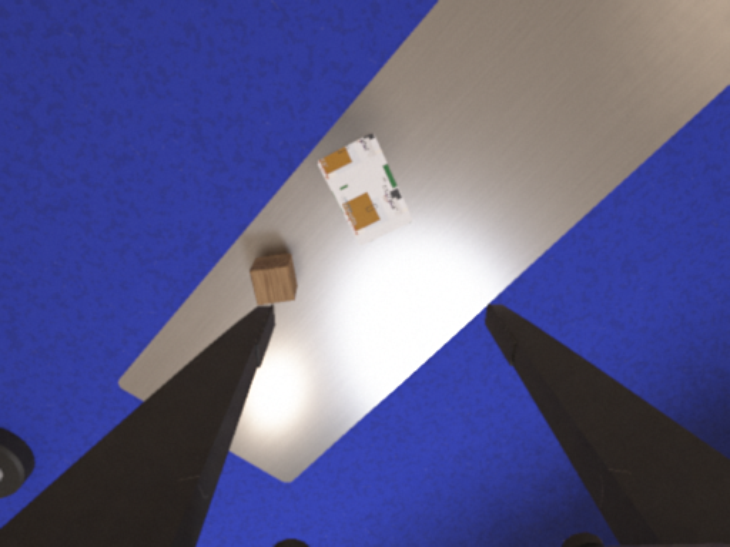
(1) Is it the case that the spot at pixel <241, 297> is closer to the camera than the spot at pixel <331, 116>?
A: Yes B: No
Solution: B
(2) Please report the distance between the lens and the cube near <274, 279>.
A: 366 mm B: 215 mm
Solution: A
(3) Quick one: depth of the card near <365, 190>?
A: 763 mm B: 183 mm C: 374 mm D: 89 mm
Solution: C
(4) What distance separates the spot at pixel <475, 420> from the camera?
A: 484 mm B: 769 mm
Solution: A
(5) How far from the card near <365, 190> is the spot at pixel <726, 413>?
A: 509 mm B: 907 mm
Solution: A
